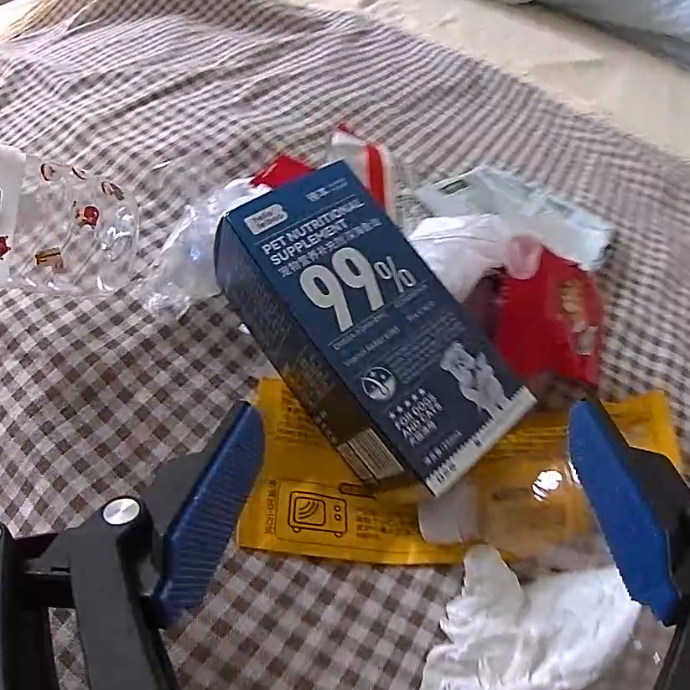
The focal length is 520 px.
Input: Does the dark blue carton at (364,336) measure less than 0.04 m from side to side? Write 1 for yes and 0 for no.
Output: 0
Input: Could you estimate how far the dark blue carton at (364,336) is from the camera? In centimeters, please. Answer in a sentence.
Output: The dark blue carton at (364,336) lies at roughly 18.7 cm from the camera.
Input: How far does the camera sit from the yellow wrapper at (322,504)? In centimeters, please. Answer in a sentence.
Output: The z-distance from the camera to the yellow wrapper at (322,504) is 21.2 cm.
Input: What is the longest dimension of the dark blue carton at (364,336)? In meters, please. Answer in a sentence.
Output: The estimate for the length of the dark blue carton at (364,336) is 0.131 m.
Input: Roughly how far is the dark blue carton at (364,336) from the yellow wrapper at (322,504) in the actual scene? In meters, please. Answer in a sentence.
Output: Measured point to point, the dark blue carton at (364,336) and the yellow wrapper at (322,504) are 0.088 m apart.
